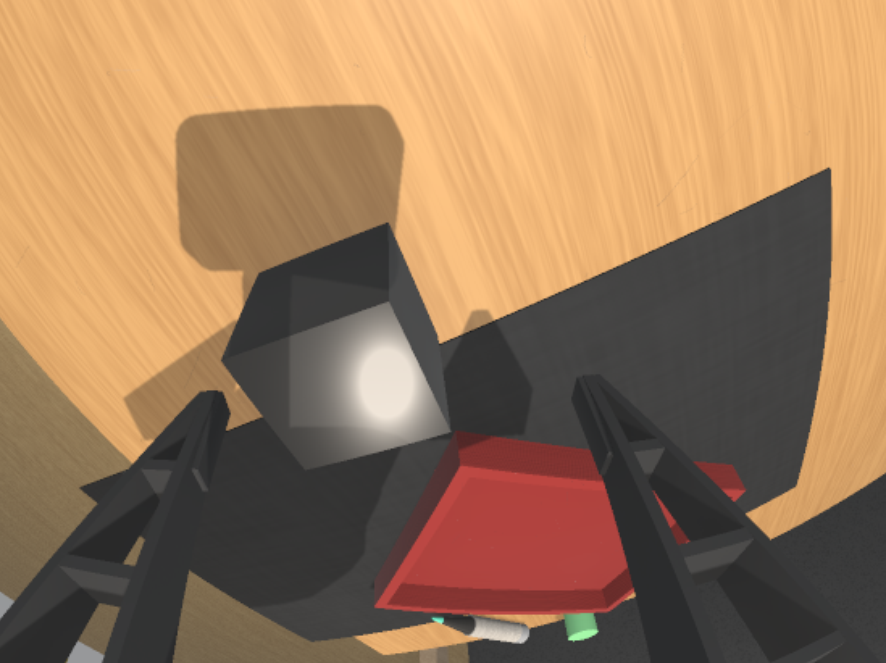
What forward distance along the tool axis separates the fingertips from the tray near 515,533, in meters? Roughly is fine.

0.07 m

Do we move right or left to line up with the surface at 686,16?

right

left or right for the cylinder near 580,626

right

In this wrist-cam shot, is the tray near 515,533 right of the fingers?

yes

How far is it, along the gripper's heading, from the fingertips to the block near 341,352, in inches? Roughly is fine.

1 in

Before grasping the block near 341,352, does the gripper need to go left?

yes

